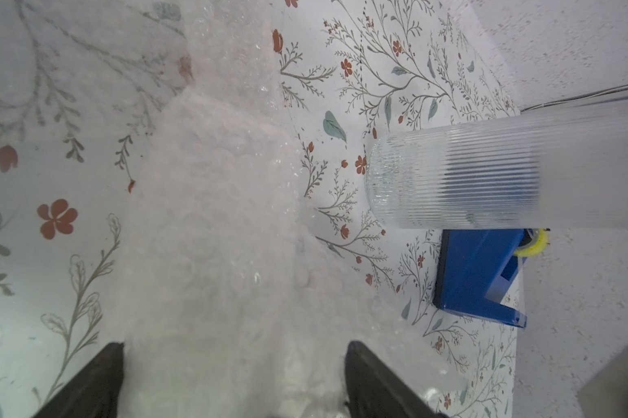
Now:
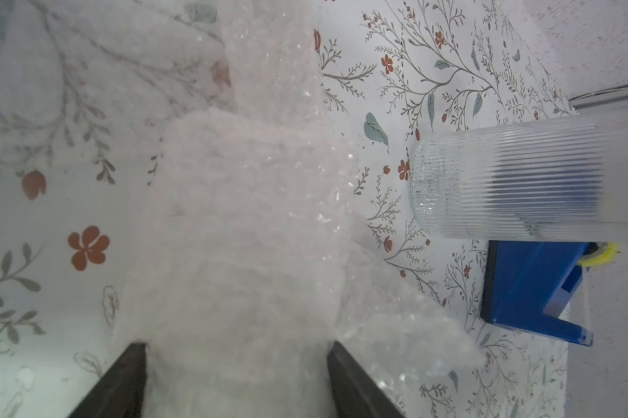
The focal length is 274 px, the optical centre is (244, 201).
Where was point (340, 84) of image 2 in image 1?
[301, 84]
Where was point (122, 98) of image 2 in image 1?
[91, 84]
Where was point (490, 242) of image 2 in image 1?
[443, 233]
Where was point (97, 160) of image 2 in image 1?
[66, 139]
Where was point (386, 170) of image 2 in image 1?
[344, 164]
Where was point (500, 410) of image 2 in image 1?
[451, 390]
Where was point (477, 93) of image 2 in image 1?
[432, 99]
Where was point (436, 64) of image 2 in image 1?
[394, 70]
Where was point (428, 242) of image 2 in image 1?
[383, 232]
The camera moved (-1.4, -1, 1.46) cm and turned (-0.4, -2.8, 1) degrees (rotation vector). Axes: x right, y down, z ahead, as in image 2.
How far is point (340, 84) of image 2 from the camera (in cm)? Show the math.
In image 1: (301, 84)
Lens distortion: small, but non-square pixels can throw off triangulation
Depth by eye: about 18.0 cm
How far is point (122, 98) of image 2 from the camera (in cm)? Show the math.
In image 1: (91, 84)
Lens distortion: small, but non-square pixels can throw off triangulation
Depth by eye: about 11.7 cm
